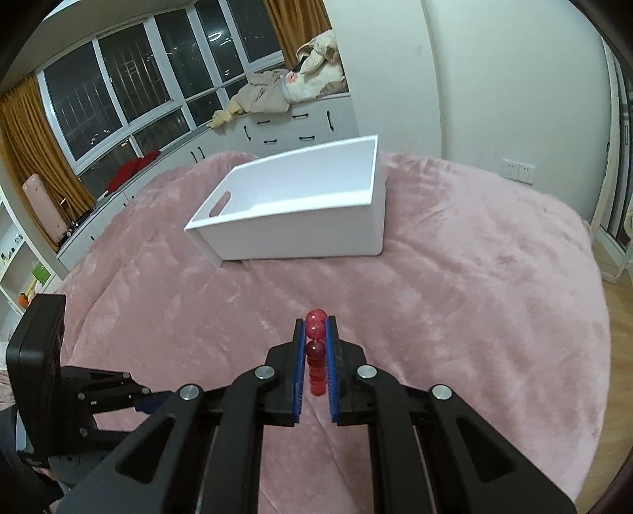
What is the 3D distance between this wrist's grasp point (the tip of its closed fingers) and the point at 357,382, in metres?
0.06

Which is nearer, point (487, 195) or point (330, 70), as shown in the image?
point (487, 195)

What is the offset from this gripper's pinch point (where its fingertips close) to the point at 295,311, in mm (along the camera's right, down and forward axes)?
(-27, 24, 167)

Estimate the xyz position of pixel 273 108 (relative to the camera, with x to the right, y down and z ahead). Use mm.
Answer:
(-287, -1034, 1374)

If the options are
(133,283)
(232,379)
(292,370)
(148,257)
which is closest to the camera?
(292,370)

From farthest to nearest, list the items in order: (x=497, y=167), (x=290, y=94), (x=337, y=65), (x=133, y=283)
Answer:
(x=290, y=94), (x=337, y=65), (x=497, y=167), (x=133, y=283)

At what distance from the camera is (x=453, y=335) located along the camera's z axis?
0.680ft

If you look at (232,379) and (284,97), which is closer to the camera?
(232,379)

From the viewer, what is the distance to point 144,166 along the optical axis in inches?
58.66

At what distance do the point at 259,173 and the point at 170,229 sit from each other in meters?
0.27

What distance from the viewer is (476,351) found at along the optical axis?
0.19 meters

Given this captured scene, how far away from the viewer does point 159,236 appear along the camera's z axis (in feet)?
1.67

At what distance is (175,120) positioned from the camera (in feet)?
6.34

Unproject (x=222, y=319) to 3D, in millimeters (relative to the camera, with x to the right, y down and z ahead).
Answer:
(-132, 80, 318)

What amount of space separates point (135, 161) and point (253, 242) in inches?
79.29

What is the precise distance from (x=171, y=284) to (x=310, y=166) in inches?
13.22

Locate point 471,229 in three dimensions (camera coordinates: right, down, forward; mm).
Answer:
(219, -47, 292)

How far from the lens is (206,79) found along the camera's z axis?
200.3cm

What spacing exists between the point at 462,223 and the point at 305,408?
313mm

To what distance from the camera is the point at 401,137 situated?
2.945 feet

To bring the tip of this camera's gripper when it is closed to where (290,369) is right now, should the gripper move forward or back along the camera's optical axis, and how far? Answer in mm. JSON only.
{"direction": "back", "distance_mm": 46}

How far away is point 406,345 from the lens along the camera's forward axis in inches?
8.63

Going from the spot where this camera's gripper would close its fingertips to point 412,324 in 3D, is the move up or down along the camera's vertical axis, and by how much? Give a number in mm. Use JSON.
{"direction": "down", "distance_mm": 27}

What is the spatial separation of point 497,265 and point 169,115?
2.84 metres

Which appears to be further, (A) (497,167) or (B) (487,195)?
(A) (497,167)

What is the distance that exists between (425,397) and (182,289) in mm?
419

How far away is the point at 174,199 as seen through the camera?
2.013 feet
